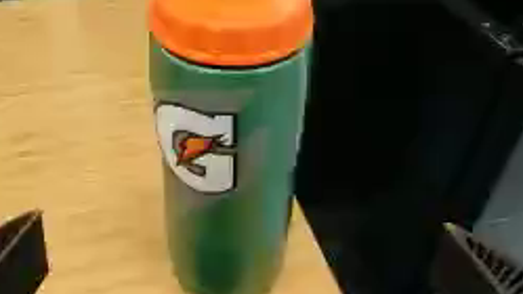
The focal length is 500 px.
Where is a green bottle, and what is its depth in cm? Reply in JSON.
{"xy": [232, 13], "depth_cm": 18.0}
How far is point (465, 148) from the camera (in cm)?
40.7
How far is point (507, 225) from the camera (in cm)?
42.8
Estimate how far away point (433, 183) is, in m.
0.459
